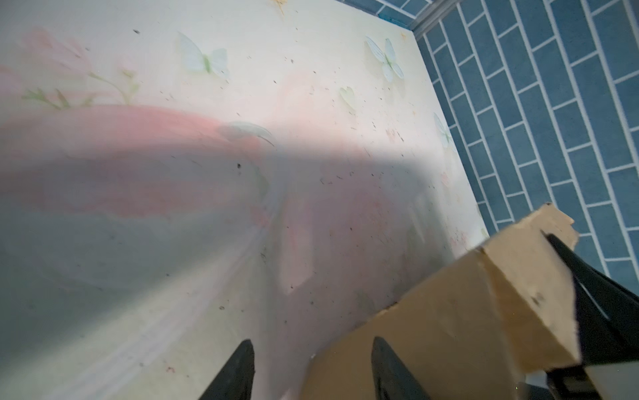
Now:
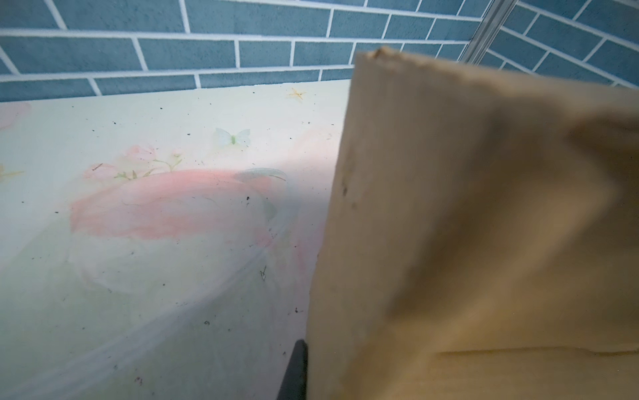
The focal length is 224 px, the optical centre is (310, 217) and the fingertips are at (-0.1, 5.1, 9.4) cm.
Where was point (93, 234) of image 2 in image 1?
[34, 207]
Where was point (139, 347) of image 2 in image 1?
[161, 341]
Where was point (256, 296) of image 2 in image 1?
[260, 278]
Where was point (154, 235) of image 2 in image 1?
[135, 211]
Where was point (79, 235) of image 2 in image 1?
[7, 207]
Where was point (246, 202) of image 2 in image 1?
[238, 171]
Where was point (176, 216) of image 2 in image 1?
[158, 184]
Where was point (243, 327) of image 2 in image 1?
[254, 307]
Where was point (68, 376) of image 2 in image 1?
[87, 386]
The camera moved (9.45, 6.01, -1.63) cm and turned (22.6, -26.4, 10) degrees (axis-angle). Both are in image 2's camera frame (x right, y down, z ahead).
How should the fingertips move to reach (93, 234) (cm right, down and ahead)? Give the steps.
Match in image 1: (34, 207)
Lens distortion: small
Without the rotation = (34, 207) rotated by (-22.6, 26.4, -10) degrees = (204, 318)
Disparity in x = 204 − 93 = 111 px
Pixels from centre = 204 − 310 = -106 px
Depth = (focal length × move right − pixels from centre × move ahead) ÷ disparity = (224 × 9.45 − (-106) × (-1.63)) ÷ 111 = (2116.8 − 172.78) ÷ 111 = 1944.02 ÷ 111 = 17.5 cm
Right of the camera ≈ -17.0 cm
Down from the camera ≈ 1.1 cm
From the fingertips = (right, down, depth) − fingertips = (-17.0, 1.1, 17.5) − (-0.1, 5.1, 9.4) = (-16.9, -4.0, 8.1) cm
If I closed now, would that point be between the fingertips? no
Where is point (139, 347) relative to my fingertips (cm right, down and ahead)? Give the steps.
Match in image 1: (161, 341)
Lens distortion: small
Without the rotation = (161, 341) rotated by (-22.6, 26.4, -10) degrees = (289, 477)
Disparity in x = 289 − 139 = 150 px
Pixels from centre = 289 − 310 = -21 px
Depth = (focal length × move right − pixels from centre × move ahead) ÷ disparity = (224 × 9.45 − (-21) × (-1.63)) ÷ 150 = (2116.8 − 34.23) ÷ 150 = 2082.57 ÷ 150 = 13.9 cm
Right of the camera ≈ -10.6 cm
Down from the camera ≈ 7.4 cm
From the fingertips = (right, down, depth) − fingertips = (-10.6, 7.4, 13.9) − (-0.1, 5.1, 9.4) = (-10.5, 2.3, 4.5) cm
If I closed now, would that point be between the fingertips? no
